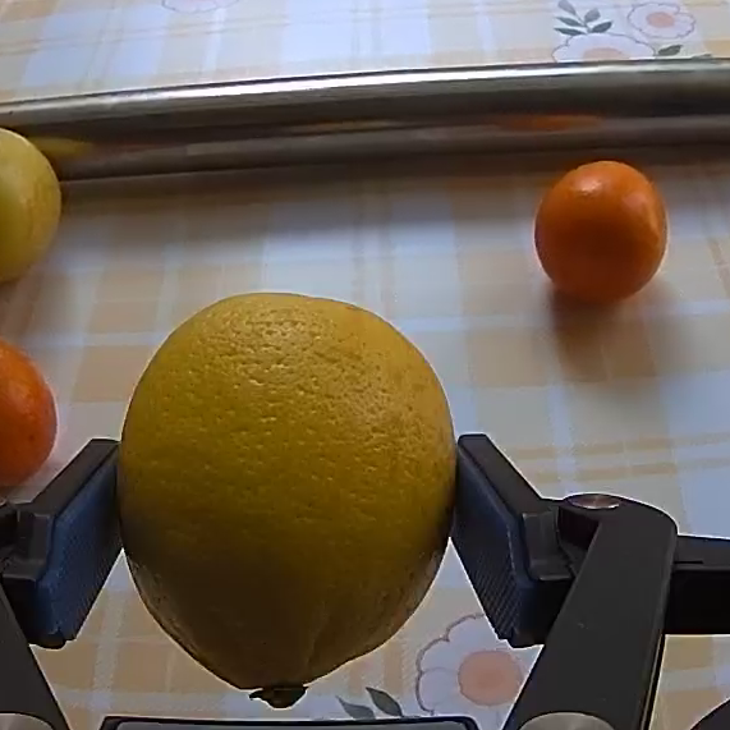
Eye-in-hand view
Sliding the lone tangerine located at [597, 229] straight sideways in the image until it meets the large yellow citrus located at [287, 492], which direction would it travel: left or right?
left
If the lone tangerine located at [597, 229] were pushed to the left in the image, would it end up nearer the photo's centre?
yes
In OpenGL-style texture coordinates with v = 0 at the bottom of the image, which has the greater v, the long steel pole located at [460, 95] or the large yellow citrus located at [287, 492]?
the long steel pole
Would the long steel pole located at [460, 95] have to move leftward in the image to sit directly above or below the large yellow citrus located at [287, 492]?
yes
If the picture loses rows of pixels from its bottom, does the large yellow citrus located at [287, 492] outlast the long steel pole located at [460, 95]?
no
